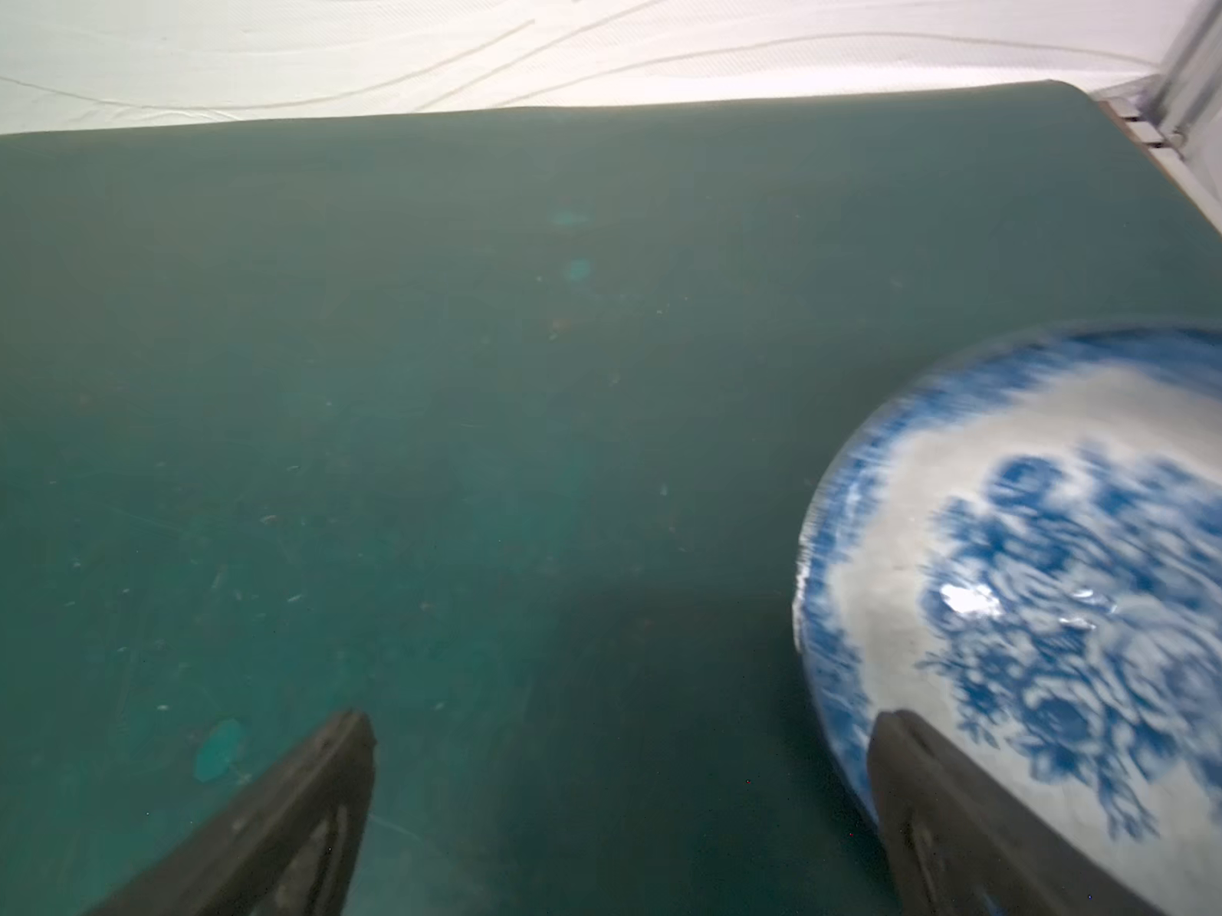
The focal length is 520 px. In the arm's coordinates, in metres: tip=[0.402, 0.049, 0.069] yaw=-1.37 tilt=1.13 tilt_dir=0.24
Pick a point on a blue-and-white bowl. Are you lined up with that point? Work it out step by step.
Blue-and-white bowl: pixel (1095, 596)
Where the gripper would land, going straight down: (615, 793)
Offset right in the image ≈ 0.127 m
Offset up in the image ≈ 0.038 m
Image right, in the arm's axes = (cos(yaw), sin(yaw)) = (cos(-1.37), sin(-1.37)) = (0.199, -0.980)
Image up, in the arm's axes = (-sin(yaw), cos(yaw)) = (0.980, 0.199)
Move = offset right * image right + offset up * image up = 0.127 * (0.199, -0.980) + 0.038 * (0.980, 0.199) = (0.063, -0.117) m
New position = tip + move = (0.402, 0.049) + (0.063, -0.117) = (0.465, -0.068) m
Length of the move = sqrt(0.063^2 + (-0.117)^2) = 0.133 m
Lined up (within 0.02 m)? 0.133 >= 0.02, so no
